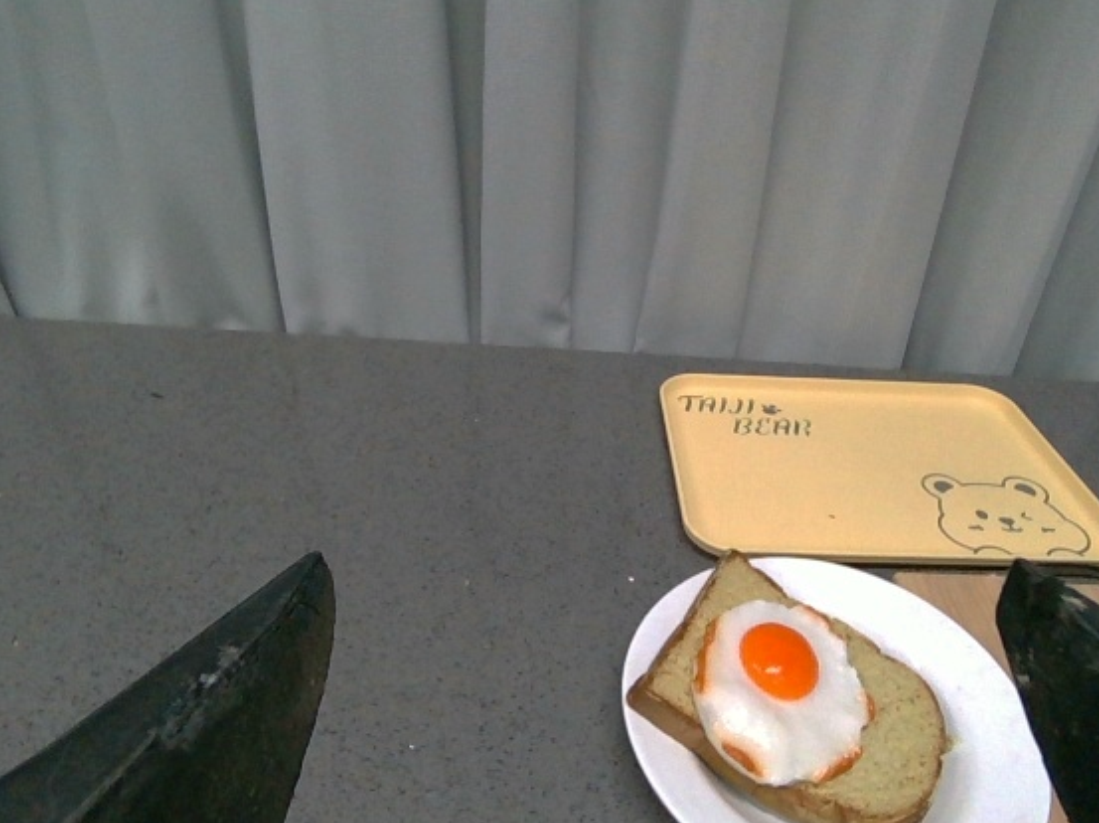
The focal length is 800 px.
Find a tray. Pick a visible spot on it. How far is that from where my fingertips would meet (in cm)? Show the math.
Where the fingertips would meet: pixel (656, 604), depth ≈ 10.2 cm
Tray: pixel (847, 470), depth ≈ 61.1 cm
Forward = object depth − fingertip depth = 61.1 − 10.2 = 50.9 cm
Right of the fingertips ≈ 19.2 cm
Down from the fingertips ≈ 0.4 cm
Straight-line distance = √(forward² + right² + down²) = √(50.9² + 19.2² + 0.4²) = 54.4 cm
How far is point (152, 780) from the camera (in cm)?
6.4
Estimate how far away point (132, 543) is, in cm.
50.0
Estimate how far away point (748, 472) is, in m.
0.600
